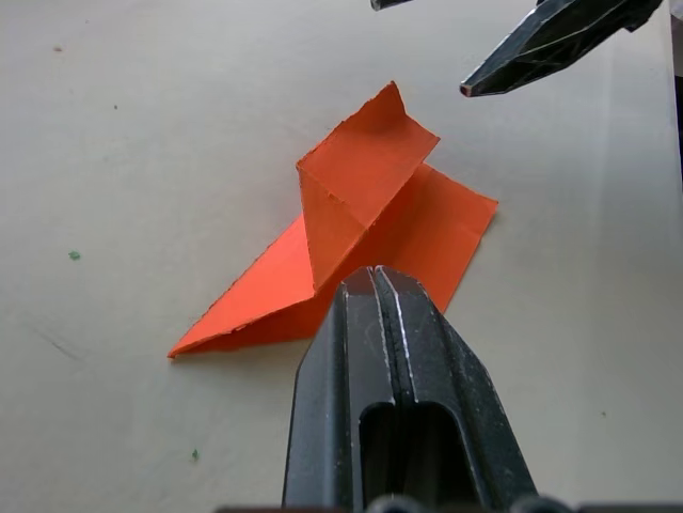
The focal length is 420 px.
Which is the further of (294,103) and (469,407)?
(294,103)

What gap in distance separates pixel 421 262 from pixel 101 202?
0.441 feet

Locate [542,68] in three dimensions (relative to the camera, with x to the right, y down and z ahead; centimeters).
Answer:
(7.8, -7.2, 16.1)

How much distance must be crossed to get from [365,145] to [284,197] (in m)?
0.046

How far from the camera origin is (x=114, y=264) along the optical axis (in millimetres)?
153

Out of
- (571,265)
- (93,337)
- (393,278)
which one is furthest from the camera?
(571,265)

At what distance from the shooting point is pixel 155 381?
0.133 metres

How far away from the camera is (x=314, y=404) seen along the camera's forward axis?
0.200 ft

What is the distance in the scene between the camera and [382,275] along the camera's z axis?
83 millimetres

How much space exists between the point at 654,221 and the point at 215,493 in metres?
0.256

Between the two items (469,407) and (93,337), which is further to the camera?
(93,337)

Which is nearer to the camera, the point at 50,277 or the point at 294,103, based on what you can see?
the point at 50,277

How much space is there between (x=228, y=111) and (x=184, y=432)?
153 mm

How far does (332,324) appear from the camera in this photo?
0.237 feet

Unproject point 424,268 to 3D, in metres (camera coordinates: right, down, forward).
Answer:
(0.036, 0.006, 0.183)

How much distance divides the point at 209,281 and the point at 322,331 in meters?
0.095

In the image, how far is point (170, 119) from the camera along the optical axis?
20.1 cm

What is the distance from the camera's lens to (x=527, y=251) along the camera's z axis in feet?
0.658

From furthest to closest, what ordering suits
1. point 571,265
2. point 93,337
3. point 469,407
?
1. point 571,265
2. point 93,337
3. point 469,407

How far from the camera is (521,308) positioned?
18.2 centimetres

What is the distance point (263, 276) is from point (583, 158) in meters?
0.210

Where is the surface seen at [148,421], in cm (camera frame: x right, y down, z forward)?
(-5.8, 5.0, 12.6)

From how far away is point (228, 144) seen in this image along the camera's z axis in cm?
19.9
